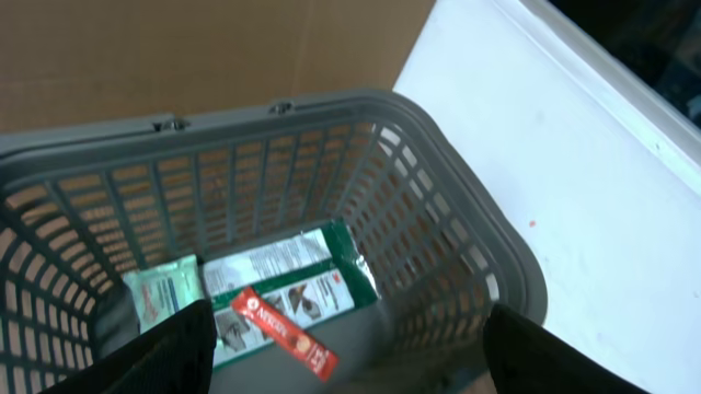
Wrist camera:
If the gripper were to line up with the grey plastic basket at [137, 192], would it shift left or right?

Should be left.

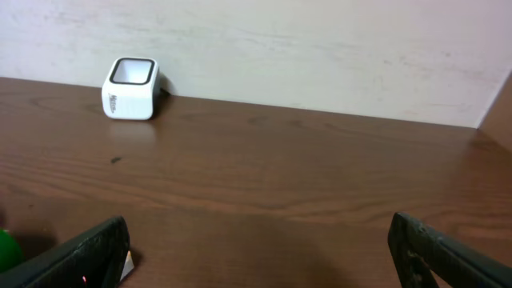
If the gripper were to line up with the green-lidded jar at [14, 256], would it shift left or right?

Should be left.

